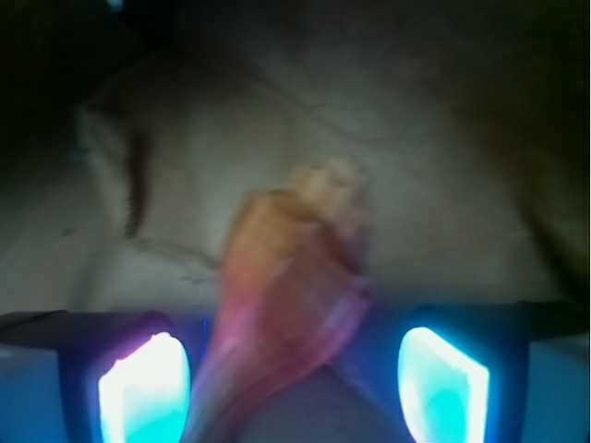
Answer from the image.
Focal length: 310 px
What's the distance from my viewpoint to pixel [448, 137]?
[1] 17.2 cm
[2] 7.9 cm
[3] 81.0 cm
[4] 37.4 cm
2
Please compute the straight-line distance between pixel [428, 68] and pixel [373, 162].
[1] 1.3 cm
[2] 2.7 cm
2
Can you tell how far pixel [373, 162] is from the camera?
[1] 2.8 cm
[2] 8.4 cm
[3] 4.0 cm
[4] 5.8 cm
2
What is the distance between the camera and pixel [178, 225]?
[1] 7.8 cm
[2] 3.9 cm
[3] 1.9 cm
1
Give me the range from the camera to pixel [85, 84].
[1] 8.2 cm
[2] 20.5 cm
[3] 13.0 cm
1
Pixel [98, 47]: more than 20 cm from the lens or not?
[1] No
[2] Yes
1
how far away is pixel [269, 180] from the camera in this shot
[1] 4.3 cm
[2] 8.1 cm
2
